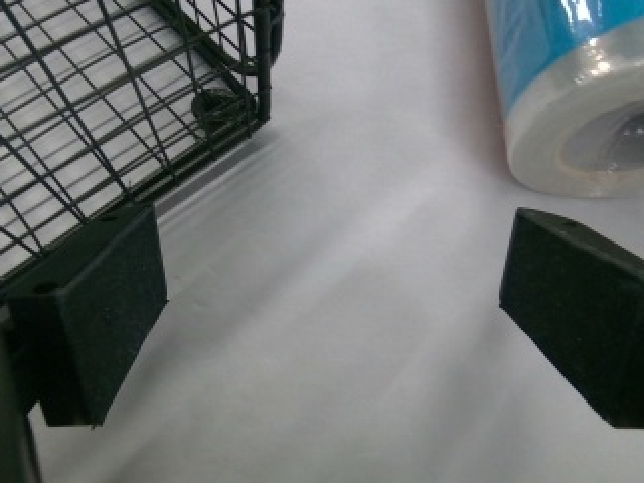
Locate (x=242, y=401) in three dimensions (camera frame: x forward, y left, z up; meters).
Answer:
(0.135, 0.025, -0.050)

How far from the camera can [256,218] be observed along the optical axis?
0.159m

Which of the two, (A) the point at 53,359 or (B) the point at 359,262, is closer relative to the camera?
(A) the point at 53,359

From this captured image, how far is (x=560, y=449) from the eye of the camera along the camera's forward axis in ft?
0.453

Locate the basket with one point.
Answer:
(29,129)

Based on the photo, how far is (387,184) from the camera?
16.9 centimetres

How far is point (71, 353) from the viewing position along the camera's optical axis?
6.7cm

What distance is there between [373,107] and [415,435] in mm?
125

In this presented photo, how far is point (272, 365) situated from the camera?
14.0 centimetres

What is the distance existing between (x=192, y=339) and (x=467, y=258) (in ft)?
0.329

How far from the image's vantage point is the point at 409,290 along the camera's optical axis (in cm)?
15.4

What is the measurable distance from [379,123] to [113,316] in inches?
5.27

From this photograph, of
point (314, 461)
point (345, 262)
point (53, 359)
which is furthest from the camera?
point (345, 262)

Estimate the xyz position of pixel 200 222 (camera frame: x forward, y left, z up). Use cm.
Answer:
(15.7, 4.4, 0.7)

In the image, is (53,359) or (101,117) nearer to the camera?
(53,359)

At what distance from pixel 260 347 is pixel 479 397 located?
0.072m

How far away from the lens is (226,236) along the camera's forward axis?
0.155 m

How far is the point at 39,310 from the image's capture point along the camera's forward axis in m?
0.064
